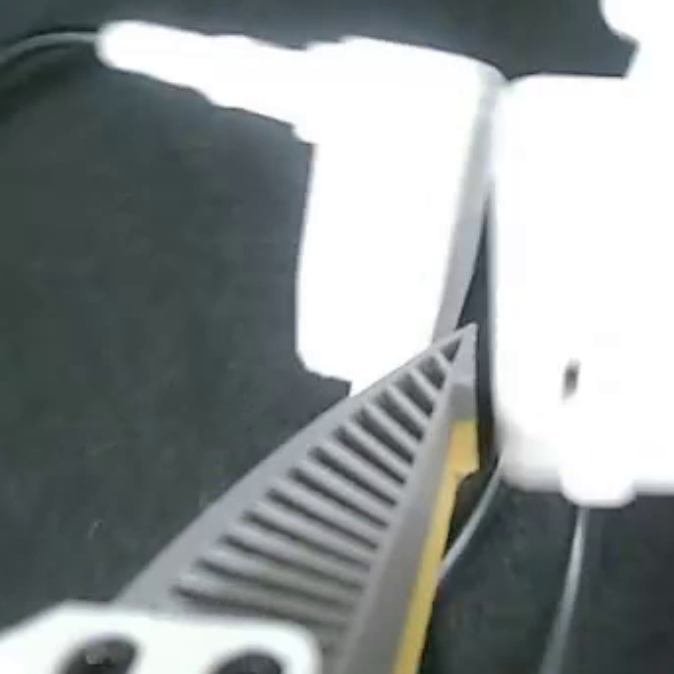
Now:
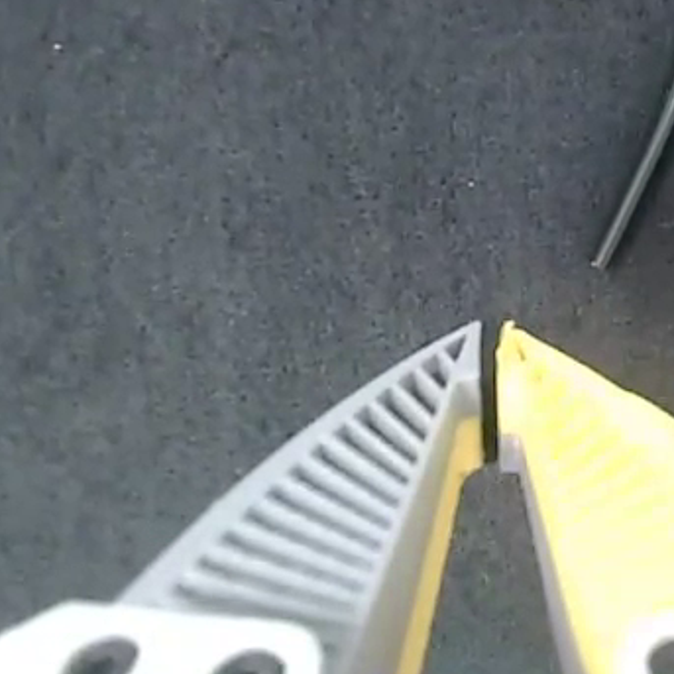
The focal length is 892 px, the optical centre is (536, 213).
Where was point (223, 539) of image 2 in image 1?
on the gripper
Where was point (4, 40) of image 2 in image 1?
out of view
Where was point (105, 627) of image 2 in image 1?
on the gripper
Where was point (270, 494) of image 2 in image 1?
on the gripper
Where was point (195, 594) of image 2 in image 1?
on the gripper
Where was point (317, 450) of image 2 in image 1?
on the gripper
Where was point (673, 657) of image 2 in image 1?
on the gripper
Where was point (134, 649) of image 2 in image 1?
on the gripper
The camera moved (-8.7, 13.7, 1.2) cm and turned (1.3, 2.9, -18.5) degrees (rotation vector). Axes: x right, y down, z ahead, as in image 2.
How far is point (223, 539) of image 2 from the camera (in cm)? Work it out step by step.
In image 1: it moves with the camera, so can't triangulate
Depth ≈ 8.8 cm
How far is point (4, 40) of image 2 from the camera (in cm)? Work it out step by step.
In image 1: out of view, so can't triangulate
Depth ≈ 15.7 cm
